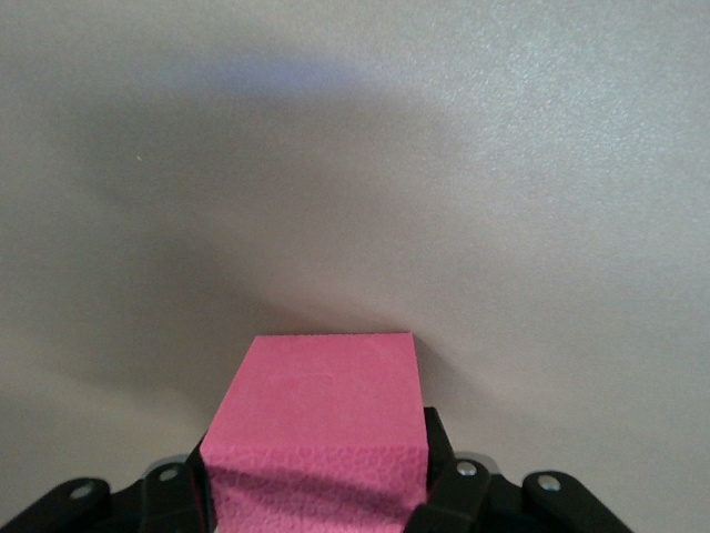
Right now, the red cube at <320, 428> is 0.049 metres from the gripper tips.
